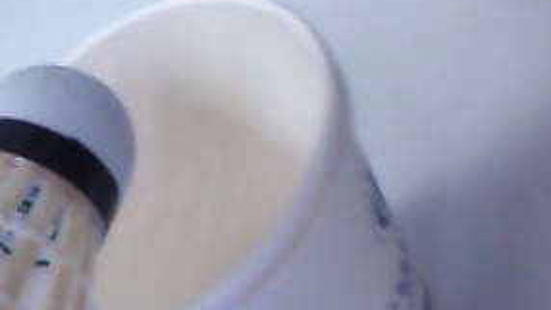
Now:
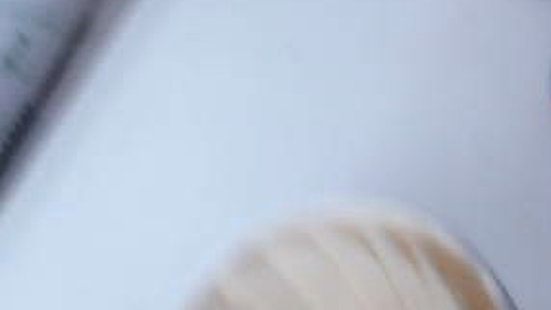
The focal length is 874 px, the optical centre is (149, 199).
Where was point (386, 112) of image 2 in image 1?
out of view
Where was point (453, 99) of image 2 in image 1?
out of view
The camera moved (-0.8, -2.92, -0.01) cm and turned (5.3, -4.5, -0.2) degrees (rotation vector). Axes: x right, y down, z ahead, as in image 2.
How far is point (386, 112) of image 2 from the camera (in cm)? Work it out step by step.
Match in image 1: out of view, so can't triangulate
Estimated depth ≈ 30.1 cm
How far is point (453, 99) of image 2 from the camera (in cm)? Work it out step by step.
Match in image 1: out of view, so can't triangulate
Estimated depth ≈ 28.7 cm
